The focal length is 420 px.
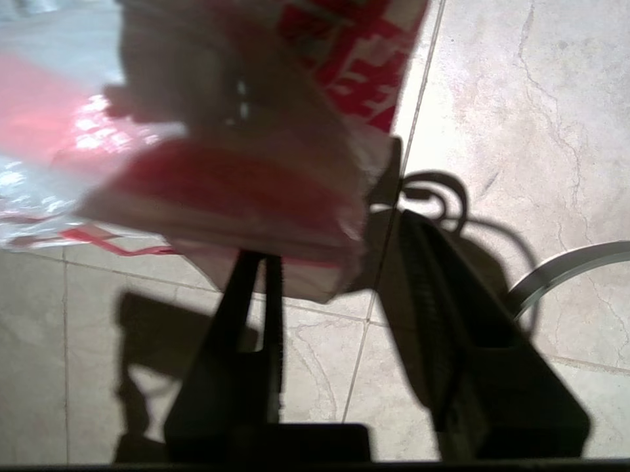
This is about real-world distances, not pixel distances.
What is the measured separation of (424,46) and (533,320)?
0.263m

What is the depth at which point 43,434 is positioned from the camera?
486 millimetres

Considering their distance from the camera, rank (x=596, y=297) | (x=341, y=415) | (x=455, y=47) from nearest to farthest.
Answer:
(x=455, y=47), (x=596, y=297), (x=341, y=415)

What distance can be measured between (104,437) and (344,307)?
1.064ft

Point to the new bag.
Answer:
(164, 151)

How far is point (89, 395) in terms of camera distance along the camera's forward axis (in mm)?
464

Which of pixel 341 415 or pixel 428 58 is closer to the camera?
pixel 428 58

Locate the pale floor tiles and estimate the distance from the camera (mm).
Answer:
(545, 105), 343 mm

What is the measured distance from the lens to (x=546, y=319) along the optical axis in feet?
1.286

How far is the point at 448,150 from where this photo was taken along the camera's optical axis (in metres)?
0.358

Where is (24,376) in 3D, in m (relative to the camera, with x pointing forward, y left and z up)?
(0.463, 0.323, -0.156)

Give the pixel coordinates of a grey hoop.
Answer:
(617,252)

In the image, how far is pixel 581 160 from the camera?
35.3cm

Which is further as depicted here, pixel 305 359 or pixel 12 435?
pixel 12 435

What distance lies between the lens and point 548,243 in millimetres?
374

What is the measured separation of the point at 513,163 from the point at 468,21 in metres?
0.119

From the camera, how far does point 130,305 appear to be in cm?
42.7

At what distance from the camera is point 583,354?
1.318 ft

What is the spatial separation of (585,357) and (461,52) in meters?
0.305

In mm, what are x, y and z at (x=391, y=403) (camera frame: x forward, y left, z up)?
(435, -78, -172)
